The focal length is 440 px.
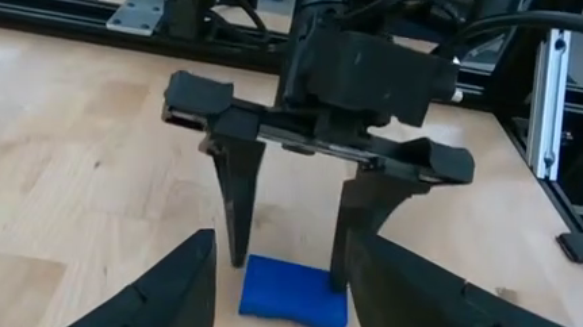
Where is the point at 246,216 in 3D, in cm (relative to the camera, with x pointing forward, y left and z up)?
(24.3, 2.5, -3.0)

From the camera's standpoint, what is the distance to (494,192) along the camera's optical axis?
1.325ft

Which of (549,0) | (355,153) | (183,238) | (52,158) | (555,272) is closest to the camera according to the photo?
(355,153)

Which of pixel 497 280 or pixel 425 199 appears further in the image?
pixel 425 199

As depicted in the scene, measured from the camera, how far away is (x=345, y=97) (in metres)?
0.199

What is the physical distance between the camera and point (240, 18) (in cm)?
54.2

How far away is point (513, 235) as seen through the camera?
0.364 metres

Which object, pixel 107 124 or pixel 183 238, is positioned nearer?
pixel 183 238

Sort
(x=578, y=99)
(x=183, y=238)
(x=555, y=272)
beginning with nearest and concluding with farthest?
(x=183, y=238)
(x=555, y=272)
(x=578, y=99)

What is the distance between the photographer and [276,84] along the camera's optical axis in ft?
1.544

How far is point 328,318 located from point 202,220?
0.107m

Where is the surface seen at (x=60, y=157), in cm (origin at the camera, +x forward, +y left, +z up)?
(31.3, 17.5, 0.5)

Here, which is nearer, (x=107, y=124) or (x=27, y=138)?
(x=27, y=138)

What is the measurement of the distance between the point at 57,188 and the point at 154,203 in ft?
0.228

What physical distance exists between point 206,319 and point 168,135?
294mm

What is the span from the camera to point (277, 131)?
236 millimetres

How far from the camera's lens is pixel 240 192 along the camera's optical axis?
23.7 cm

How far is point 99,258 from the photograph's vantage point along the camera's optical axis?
0.844 ft

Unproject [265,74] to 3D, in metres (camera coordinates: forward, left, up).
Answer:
(0.482, 0.029, 0.097)

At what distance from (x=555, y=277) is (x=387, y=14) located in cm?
23.8

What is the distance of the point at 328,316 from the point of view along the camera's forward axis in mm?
254

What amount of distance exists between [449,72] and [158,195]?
0.205m

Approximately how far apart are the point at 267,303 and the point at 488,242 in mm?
193
